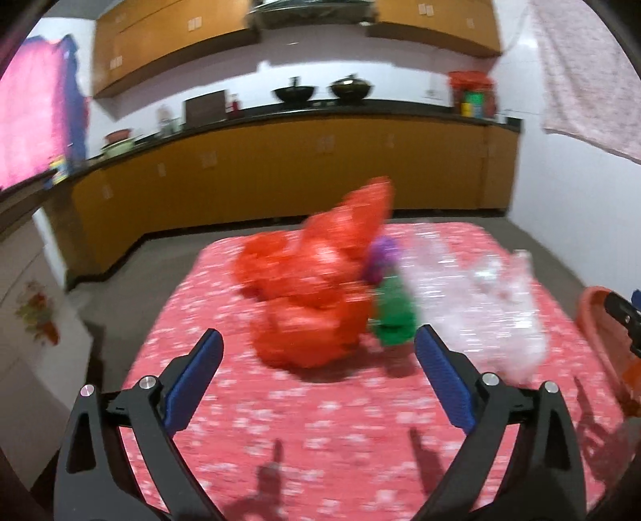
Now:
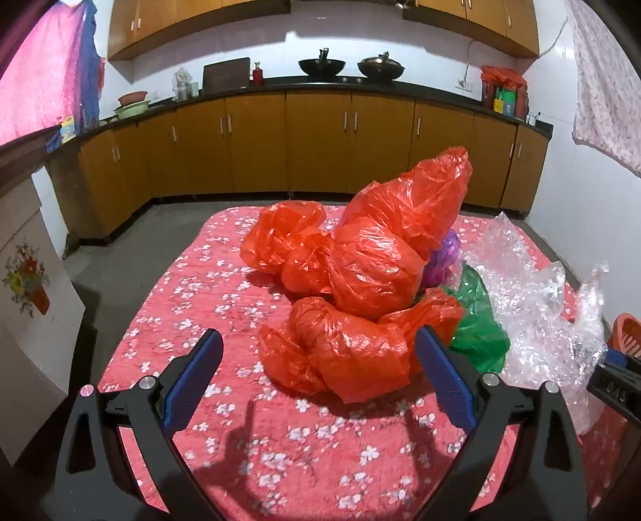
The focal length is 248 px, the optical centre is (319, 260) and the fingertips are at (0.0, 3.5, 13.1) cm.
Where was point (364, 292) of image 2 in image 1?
[314, 290]
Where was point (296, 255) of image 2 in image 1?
[273, 271]
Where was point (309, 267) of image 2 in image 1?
[280, 278]
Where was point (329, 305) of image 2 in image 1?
[290, 301]
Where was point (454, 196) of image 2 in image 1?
[376, 214]
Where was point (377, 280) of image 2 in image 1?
[322, 281]
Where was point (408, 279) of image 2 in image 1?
[345, 278]
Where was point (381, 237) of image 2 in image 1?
[325, 251]
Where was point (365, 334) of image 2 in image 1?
[311, 316]
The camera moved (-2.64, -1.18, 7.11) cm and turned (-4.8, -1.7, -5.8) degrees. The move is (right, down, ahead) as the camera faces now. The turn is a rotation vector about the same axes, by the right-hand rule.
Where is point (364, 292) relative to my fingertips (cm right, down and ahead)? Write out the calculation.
Match in image 1: (314, 290)
Lens distortion: small
With the camera's turn undone = (314, 290) rotated by (4.8, 1.7, 5.8) degrees = (319, 269)
Disparity in x = 319 - 364 = -45 px
Pixels from centre = 319 - 319 = 0 px
Depth = (focal length × move right - pixels from centre × move ahead) / disparity = (248 × (-2.64) - 0 × 7.11) / (-45) = (-654.72 - 0) / (-45) = -654.72 / (-45) = 14.5 cm
Right of the camera = (x - centre x) × depth / focal length = (364 - 319) × 14.5 / 248 = 2.6 cm
Down from the camera = (y - centre y) × depth / focal length = (292 - 260) × 14.5 / 248 = 1.9 cm
From the fingertips = (right, down, depth) - fingertips = (2.6, 1.9, 14.5) - (0.0, 3.5, 13.1) = (2.6, -1.6, 1.4) cm
Between the fingers? no
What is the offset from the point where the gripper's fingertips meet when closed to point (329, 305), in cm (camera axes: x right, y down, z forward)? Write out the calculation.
Match in image 1: (290, 301)
Lens distortion: small
With the camera's turn undone = (290, 301) rotated by (4.8, 1.7, 5.8) degrees = (295, 277)
Disparity in x = 295 - 329 = -34 px
Pixels from centre = 295 - 319 = -24 px
Depth = (focal length × move right - pixels from centre × move ahead) / disparity = (248 × (-2.64) - (-24) × 7.11) / (-34) = (-654.72 - (-170.64)) / (-34) = -484.08 / (-34) = 14.2 cm
Right of the camera = (x - centre x) × depth / focal length = (329 - 319) × 14.2 / 248 = 0.6 cm
Down from the camera = (y - centre y) × depth / focal length = (305 - 260) × 14.2 / 248 = 2.6 cm
From the fingertips = (right, down, depth) - fingertips = (0.6, 2.6, 14.2) - (0.0, 3.5, 13.1) = (0.6, -0.9, 1.1) cm
Between the fingers? maybe
